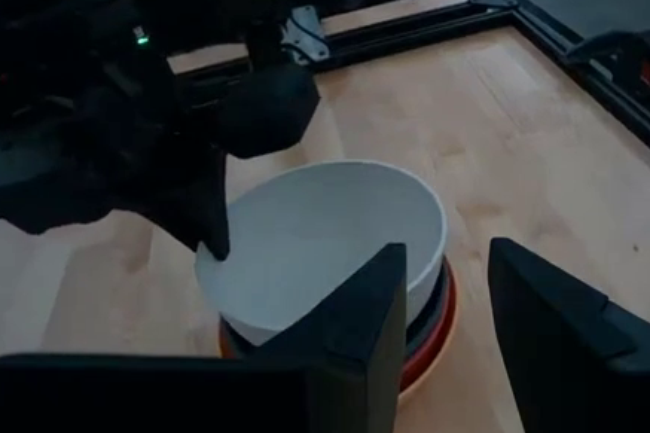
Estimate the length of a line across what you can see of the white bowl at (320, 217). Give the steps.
Actual span ≈ 14.7 cm
Edge pixels: (195, 267), (445, 232)
Span in pixels = √((445 − 195)² + (267 − 232)²) = 252 px
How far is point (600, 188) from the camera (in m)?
0.47
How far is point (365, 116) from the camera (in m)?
0.61
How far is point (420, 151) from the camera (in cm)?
54.8
